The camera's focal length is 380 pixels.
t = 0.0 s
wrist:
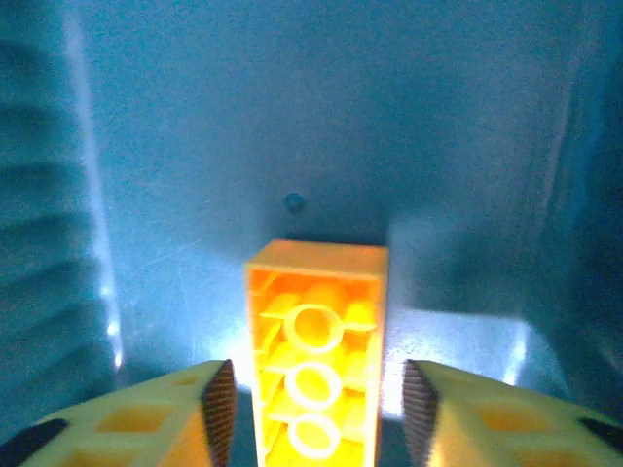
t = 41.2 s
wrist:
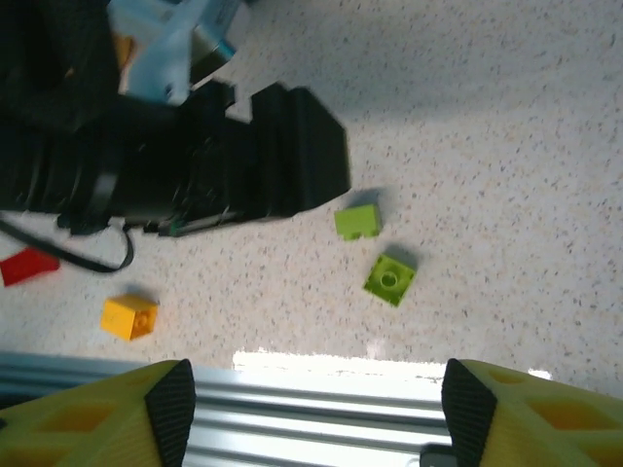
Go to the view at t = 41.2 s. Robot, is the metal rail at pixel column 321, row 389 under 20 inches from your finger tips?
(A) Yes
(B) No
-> (A)
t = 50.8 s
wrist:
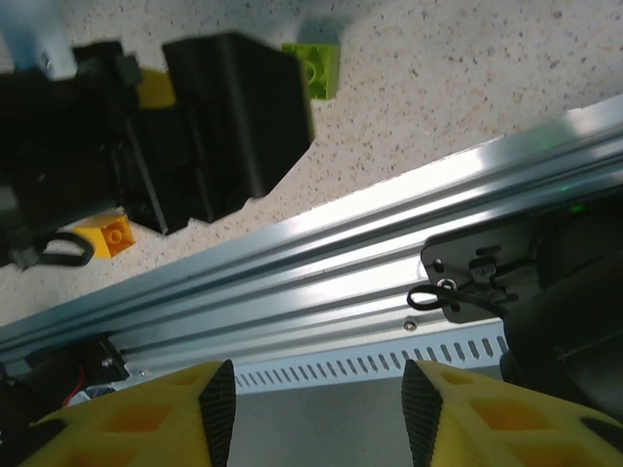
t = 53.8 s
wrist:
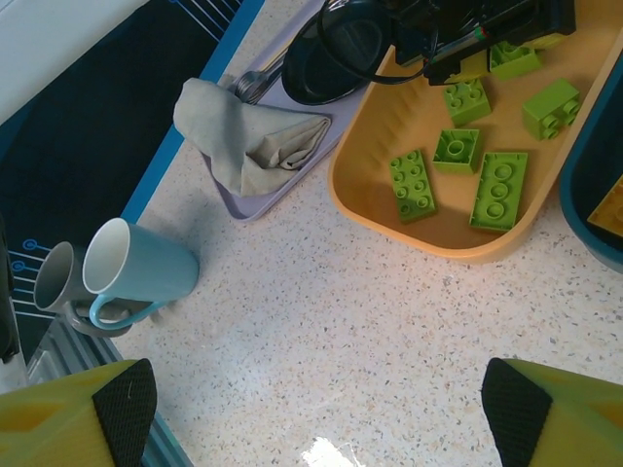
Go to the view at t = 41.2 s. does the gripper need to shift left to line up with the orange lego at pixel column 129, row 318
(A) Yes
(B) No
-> (A)
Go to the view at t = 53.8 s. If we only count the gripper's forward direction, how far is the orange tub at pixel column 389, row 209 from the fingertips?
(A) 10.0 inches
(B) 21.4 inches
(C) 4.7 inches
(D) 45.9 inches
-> (A)
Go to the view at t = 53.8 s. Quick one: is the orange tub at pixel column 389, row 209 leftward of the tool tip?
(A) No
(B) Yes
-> (A)
